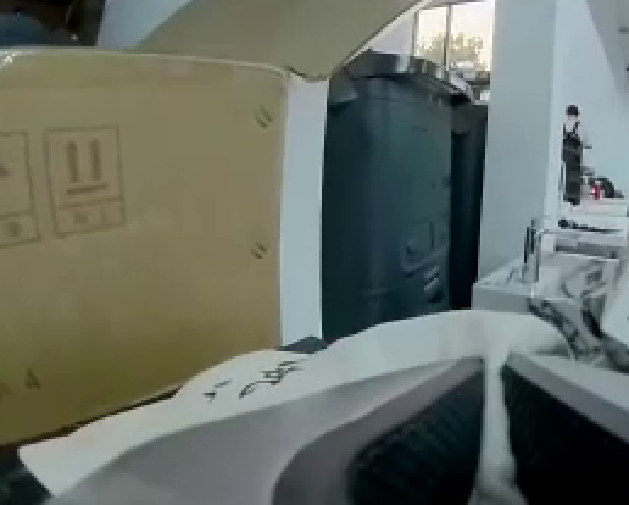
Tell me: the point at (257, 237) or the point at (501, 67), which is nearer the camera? point at (257, 237)
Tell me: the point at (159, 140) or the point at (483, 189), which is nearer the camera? point at (159, 140)
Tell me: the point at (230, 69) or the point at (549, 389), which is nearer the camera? point at (549, 389)
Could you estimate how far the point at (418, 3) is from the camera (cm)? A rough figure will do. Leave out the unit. 35
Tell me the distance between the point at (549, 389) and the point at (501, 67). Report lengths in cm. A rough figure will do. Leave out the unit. 126
